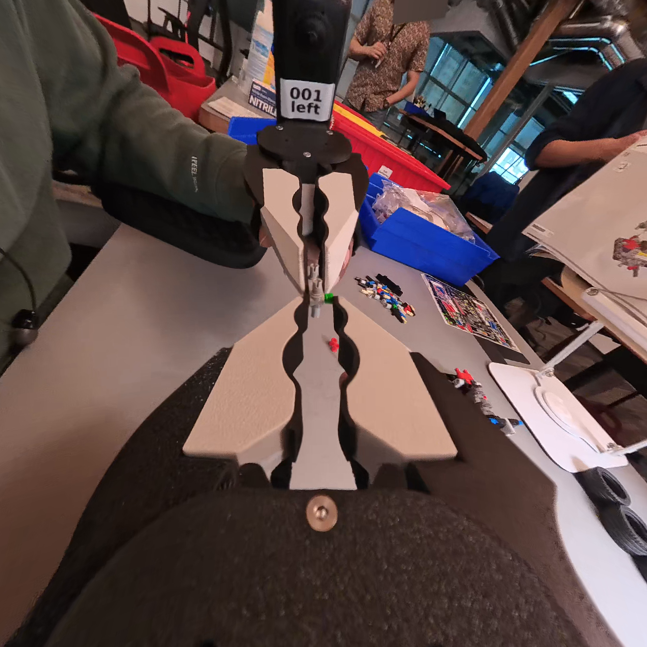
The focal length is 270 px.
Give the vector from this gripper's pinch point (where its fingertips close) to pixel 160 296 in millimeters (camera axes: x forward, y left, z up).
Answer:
(99, 151, 11)

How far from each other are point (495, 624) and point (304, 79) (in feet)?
0.86

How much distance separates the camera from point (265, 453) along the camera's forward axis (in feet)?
0.22

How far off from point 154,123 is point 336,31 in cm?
21.9

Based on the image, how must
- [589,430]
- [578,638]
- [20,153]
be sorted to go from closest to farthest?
[578,638] → [20,153] → [589,430]

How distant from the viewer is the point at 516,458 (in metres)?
0.06

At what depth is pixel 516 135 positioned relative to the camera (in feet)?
15.20

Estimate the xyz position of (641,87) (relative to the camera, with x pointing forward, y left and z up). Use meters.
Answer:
(0.749, -0.877, 0.652)

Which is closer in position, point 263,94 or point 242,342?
point 242,342

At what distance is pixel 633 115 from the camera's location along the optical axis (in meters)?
0.76

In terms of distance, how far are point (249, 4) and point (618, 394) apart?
5390 mm

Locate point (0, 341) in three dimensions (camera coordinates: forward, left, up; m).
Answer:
(0.162, 0.192, -0.011)

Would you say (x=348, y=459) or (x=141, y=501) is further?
(x=348, y=459)

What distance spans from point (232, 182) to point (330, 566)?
32.1cm

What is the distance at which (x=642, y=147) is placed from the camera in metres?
0.40

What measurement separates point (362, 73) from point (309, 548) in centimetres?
311.3

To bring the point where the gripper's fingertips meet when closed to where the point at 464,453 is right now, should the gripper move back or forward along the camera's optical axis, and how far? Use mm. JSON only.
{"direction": "back", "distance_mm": 89}

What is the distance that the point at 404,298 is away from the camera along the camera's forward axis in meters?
0.48

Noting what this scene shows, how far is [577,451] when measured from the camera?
380mm

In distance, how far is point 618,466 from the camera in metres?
0.41

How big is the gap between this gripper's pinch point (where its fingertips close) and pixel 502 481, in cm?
11.3

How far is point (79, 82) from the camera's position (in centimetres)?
24.7

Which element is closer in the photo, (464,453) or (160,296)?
(464,453)

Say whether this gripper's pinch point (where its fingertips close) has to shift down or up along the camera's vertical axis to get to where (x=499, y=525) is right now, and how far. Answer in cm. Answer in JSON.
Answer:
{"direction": "down", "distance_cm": 5.3}

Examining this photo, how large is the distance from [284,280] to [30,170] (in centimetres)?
23.1

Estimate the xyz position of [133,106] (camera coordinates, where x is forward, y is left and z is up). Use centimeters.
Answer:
(27.8, 19.4, 22.2)

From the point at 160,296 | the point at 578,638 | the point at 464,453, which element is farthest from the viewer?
the point at 160,296
